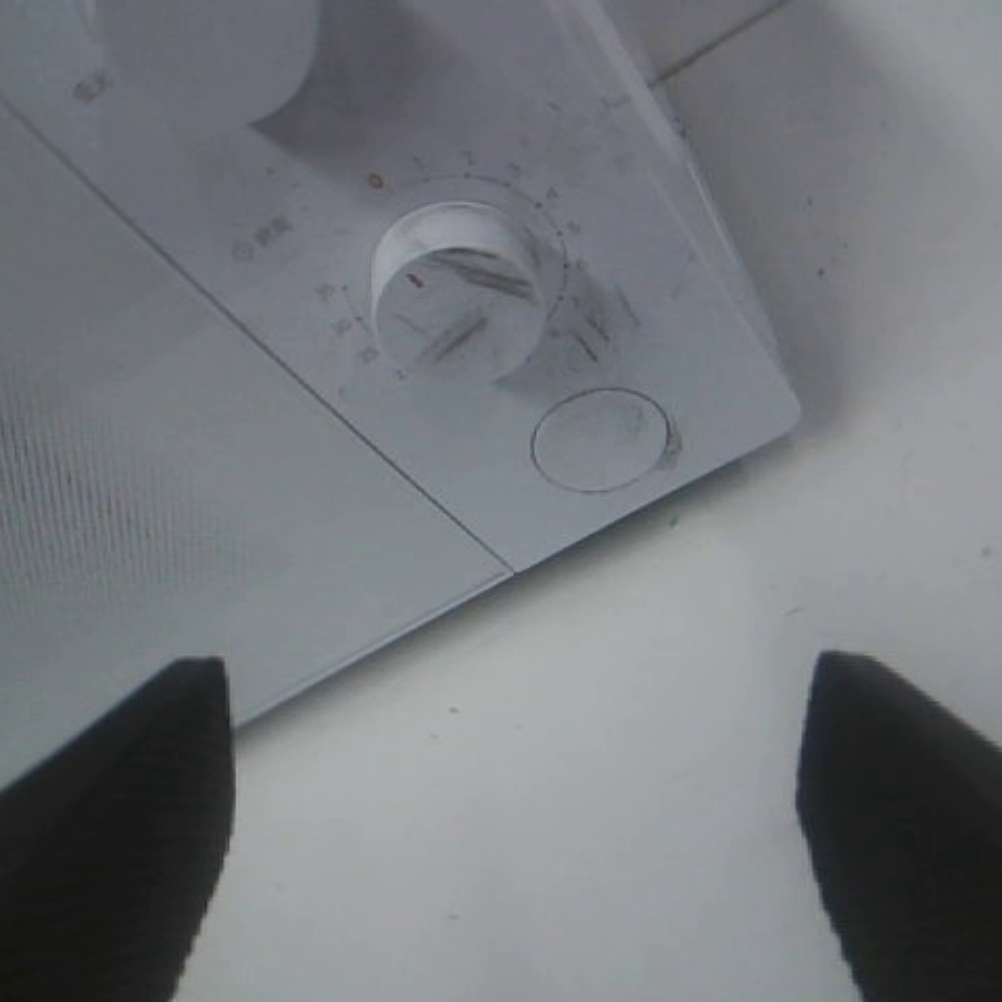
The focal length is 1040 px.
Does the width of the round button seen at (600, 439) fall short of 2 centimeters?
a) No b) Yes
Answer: a)
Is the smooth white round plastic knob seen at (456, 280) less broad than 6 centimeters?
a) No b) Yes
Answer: b)
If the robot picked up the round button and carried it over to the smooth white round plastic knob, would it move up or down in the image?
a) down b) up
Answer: b)
